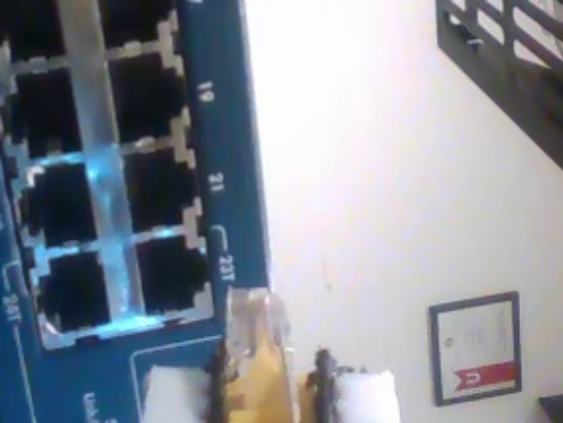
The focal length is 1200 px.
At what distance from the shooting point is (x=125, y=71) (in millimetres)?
166

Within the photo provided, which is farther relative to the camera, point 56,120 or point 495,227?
point 495,227

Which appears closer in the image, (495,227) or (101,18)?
(101,18)

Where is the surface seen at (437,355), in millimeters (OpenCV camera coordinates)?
(676, 619, 5231)

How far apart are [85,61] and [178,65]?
0.01m

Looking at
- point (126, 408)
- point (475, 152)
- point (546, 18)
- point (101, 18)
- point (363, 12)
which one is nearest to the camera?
point (101, 18)

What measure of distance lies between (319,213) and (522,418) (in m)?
1.60

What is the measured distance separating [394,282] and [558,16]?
4.44 m

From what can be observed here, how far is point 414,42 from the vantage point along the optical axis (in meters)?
4.29

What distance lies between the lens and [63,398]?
0.605 ft

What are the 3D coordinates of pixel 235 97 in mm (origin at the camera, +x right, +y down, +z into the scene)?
(-7, -16, 169)

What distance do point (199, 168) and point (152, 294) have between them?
0.02 metres

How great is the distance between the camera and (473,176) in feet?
15.42

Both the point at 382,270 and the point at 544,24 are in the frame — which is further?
the point at 382,270

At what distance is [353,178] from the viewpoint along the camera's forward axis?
4582 millimetres

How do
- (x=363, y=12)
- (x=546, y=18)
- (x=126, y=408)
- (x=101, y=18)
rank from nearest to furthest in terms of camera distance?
(x=101, y=18), (x=126, y=408), (x=546, y=18), (x=363, y=12)

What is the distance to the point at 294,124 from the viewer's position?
4396 mm

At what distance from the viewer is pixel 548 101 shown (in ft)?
1.63

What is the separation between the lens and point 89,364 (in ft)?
0.60

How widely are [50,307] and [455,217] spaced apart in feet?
15.32

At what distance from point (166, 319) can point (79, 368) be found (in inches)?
0.59

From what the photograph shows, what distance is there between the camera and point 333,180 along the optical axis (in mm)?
4569

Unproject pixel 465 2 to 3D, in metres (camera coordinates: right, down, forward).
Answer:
(0.092, -0.104, 0.596)
